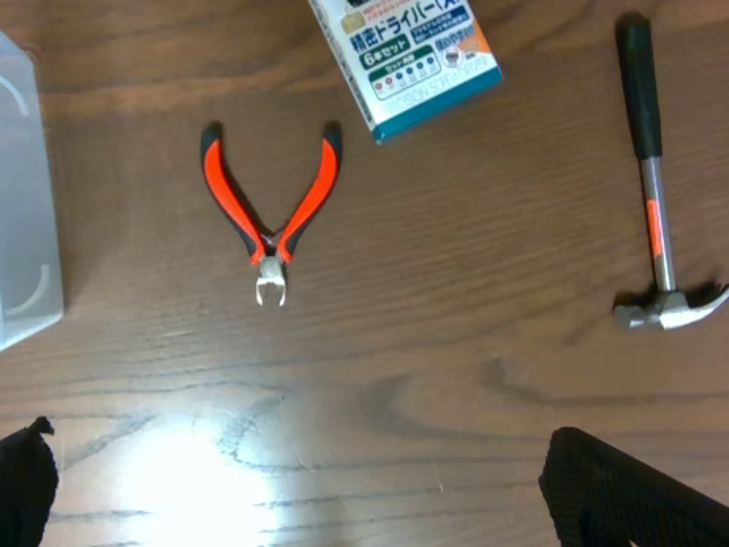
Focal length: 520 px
(1) Relative to the pliers at 269,247, tell me if the hammer at 672,309 is right or left in the image.
Options: right | left
Solution: right
(2) Does pushing the gripper 30cm ahead make its fingertips overshoot the hammer at 672,309?
Options: No | Yes
Solution: Yes
